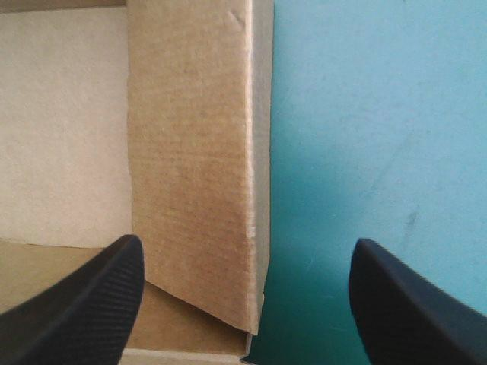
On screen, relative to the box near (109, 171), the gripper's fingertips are lower.
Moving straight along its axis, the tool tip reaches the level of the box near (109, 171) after 15.4 cm.
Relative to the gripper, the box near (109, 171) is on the left.
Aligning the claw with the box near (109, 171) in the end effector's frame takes 10.0 cm left and 2.9 cm down.
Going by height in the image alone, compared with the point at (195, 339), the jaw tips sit higher.
